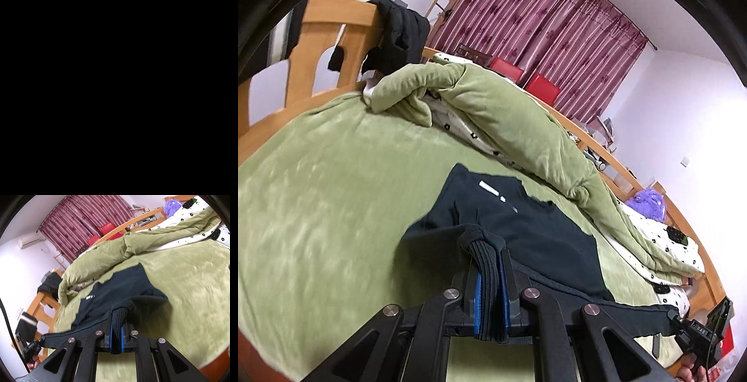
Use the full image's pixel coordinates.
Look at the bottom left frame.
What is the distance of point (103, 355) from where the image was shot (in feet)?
0.906

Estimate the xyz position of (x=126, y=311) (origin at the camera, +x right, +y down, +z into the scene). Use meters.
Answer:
(0.013, 0.024, 0.111)

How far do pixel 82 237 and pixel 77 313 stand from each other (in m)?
2.257

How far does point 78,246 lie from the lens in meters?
2.073

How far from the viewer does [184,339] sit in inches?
6.45

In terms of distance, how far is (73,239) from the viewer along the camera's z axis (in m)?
1.934

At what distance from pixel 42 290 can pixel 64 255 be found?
193.8cm

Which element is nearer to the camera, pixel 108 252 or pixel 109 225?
pixel 108 252

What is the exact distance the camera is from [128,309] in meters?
0.114

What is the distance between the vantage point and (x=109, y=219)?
1.691m

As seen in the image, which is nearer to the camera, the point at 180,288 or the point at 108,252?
the point at 180,288

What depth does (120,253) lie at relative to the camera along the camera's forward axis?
0.666 meters

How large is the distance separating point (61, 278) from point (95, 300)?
79.9cm

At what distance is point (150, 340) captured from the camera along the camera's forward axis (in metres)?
0.071

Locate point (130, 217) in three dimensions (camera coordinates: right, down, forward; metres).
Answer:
(0.365, -2.008, 1.698)

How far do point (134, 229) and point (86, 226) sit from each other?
4.194ft

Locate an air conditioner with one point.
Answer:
[31,240]

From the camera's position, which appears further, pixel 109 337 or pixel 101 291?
pixel 101 291
